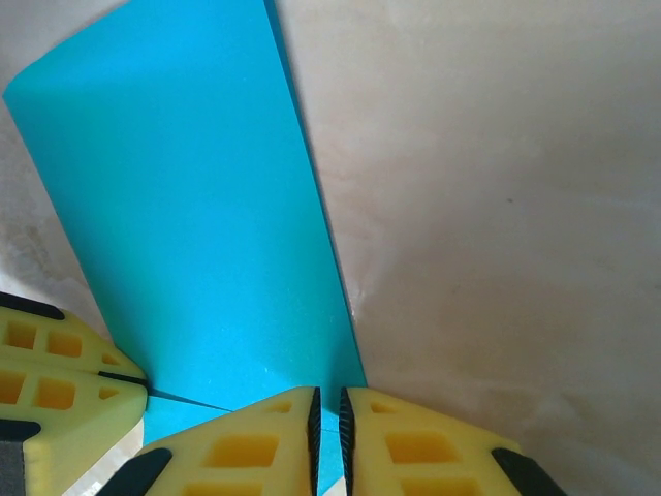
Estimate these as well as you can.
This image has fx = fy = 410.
Q1. is pixel (93, 91) closer than 20 centimeters to the camera
Return a boolean.
A1. True

Q2. Compared with pixel (556, 323), is pixel (129, 322) closer to the camera? Return a boolean.
A2. False

Q3. At what distance from the camera does pixel (148, 402) appear in cm?
A3. 14.4 centimeters

Q4. I'd like the distance from the camera to pixel (517, 290). Answer in cm.
A4. 6.7 centimeters

Q5. Let me know the depth of pixel (43, 110). Answer in cm.
A5. 12.7 centimeters

Q6. Camera-to-pixel (444, 333) range in cm?
A6. 7.6 centimeters

Q7. Can you estimate how far pixel (444, 333) is from pixel (148, 402) in cm?
A7. 11.6 centimeters

